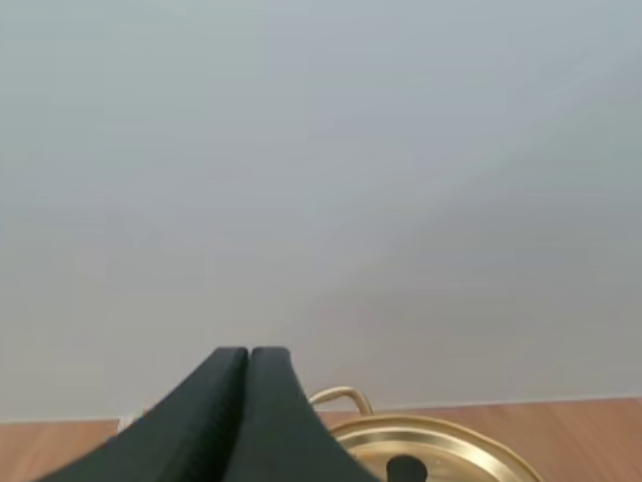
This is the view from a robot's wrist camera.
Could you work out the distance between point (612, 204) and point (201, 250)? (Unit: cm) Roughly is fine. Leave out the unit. 35
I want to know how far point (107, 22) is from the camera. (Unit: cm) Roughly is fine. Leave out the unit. 44
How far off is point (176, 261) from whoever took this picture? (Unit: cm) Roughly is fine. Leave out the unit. 51
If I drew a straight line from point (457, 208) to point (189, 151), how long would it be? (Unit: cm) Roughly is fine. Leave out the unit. 22
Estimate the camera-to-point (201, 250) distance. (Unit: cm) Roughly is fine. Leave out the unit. 51
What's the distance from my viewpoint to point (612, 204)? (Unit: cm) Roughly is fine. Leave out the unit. 51
